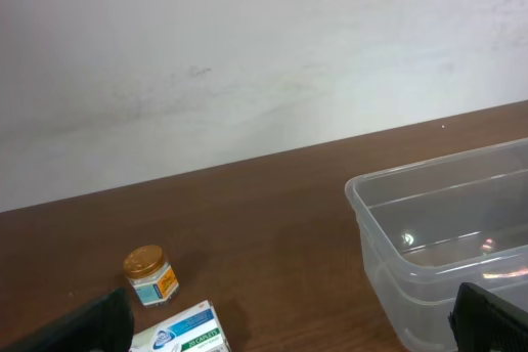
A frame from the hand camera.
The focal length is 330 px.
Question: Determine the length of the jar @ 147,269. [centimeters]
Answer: 6.0 centimeters

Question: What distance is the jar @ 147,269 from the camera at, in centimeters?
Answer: 31.3 centimeters

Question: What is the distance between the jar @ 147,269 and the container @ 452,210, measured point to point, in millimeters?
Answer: 304 millimeters

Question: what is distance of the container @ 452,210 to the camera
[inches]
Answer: 13.2 inches

